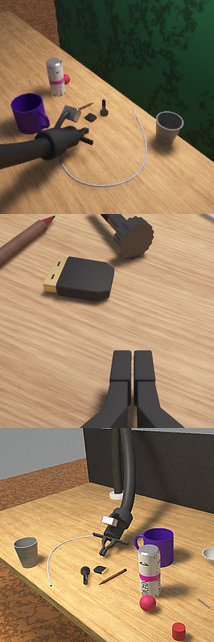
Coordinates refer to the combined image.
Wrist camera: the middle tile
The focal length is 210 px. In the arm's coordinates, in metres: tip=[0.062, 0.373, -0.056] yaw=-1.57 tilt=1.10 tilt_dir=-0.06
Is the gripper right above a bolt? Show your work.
Bolt: at (130, 235)
Going straight down, the gripper lands at: (128, 377)
Offset right in the image ≈ -0.003 m
Offset up in the image ≈ 0.090 m
Image right, in the arm's axes = (cos(yaw), sin(yaw)) = (cos(-1.57), sin(-1.57)) = (0.001, -1.000)
Image up, in the arm's axes = (-sin(yaw), cos(yaw)) = (1.000, 0.001)
Move = offset right · image right + offset up · image up = -0.003 · (0.001, -1.000) + 0.090 · (1.000, 0.001) = (0.090, 0.003) m
New position = tip + move = (0.062, 0.373) + (0.090, 0.003) = (0.152, 0.376) m
Distance to move = √(0.090² + 0.003²) = 0.090 m
Lined up (within 0.02 m)? 0.090 ≥ 0.02, so no
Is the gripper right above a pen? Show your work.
Pen: at (19, 242)
Going straight down, the gripper lands at: (128, 377)
Offset right in the image ≈ -0.076 m
Offset up in the image ≈ 0.088 m
Image right, in the arm's axes = (cos(yaw), sin(yaw)) = (cos(-1.57), sin(-1.57)) = (0.001, -1.000)
Image up, in the arm's axes = (-sin(yaw), cos(yaw)) = (1.000, 0.001)
Move = offset right · image right + offset up · image up = -0.076 · (0.001, -1.000) + 0.088 · (1.000, 0.001) = (0.088, 0.076) m
New position = tip + move = (0.062, 0.373) + (0.088, 0.076) = (0.150, 0.449) m
Distance to move = √(0.088² + 0.076²) = 0.116 m
Lined up (within 0.02 m)? 0.116 ≥ 0.02, so no
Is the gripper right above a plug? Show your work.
Plug: at (80, 278)
Going straight down, the gripper lands at: (128, 377)
Offset right in the image ≈ -0.031 m
Offset up in the image ≈ 0.057 m
Image right, in the arm's axes = (cos(yaw), sin(yaw)) = (cos(-1.57), sin(-1.57)) = (0.001, -1.000)
Image up, in the arm's axes = (-sin(yaw), cos(yaw)) = (1.000, 0.001)
Move = offset right · image right + offset up · image up = -0.031 · (0.001, -1.000) + 0.057 · (1.000, 0.001) = (0.057, 0.031) m
New position = tip + move = (0.062, 0.373) + (0.057, 0.031) = (0.119, 0.404) m
Distance to move = √(0.057² + 0.031²) = 0.065 m
Lined up (within 0.02 m)? 0.065 ≥ 0.02, so no
